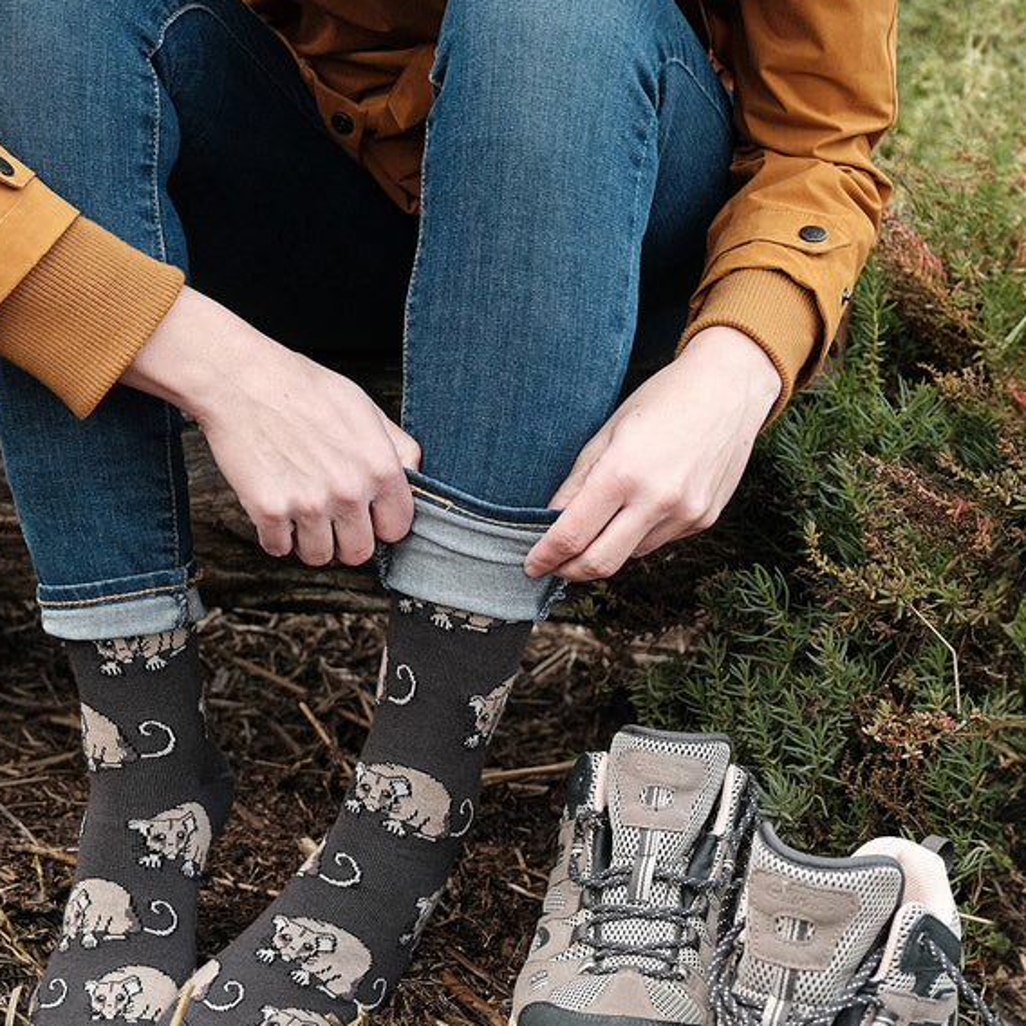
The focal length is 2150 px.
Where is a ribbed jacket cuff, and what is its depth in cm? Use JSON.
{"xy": [82, 313], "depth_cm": 110.2}
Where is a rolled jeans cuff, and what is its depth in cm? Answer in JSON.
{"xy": [470, 555], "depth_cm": 113.2}
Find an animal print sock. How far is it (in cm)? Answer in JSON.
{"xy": [363, 851], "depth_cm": 120.7}
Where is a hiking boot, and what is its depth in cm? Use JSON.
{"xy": [629, 918], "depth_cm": 118.9}
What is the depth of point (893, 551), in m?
1.32
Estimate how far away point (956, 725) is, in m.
1.26
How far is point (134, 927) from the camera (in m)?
1.21
